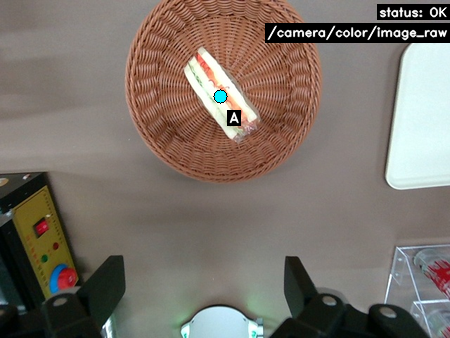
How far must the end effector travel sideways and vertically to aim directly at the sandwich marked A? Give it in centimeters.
0.5 cm right, 12.0 cm up
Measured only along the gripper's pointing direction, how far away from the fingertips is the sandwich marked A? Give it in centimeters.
23.0 cm
